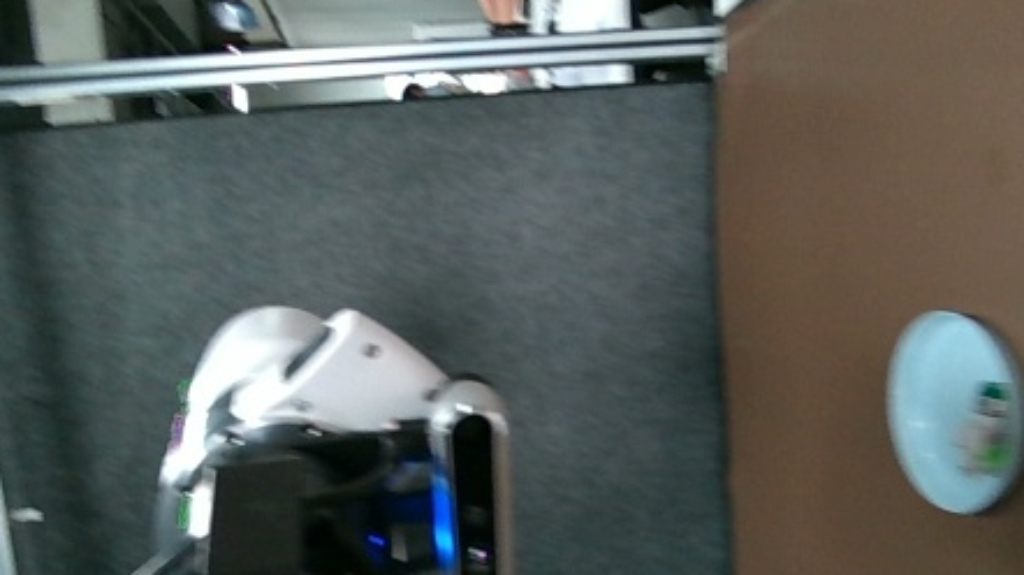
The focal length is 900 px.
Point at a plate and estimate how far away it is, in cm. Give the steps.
Location: (957, 392)
Edges: (959, 314), (959, 513)
Size in pixels = 513 - 314 = 199 px
True size ≈ 18.2 cm
Distance = focal length * true size / size in pixels = 900 * 18.2 / 199 = 82.3 cm
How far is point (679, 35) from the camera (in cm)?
134.1
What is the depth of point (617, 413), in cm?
148.9
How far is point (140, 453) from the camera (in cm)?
144.2
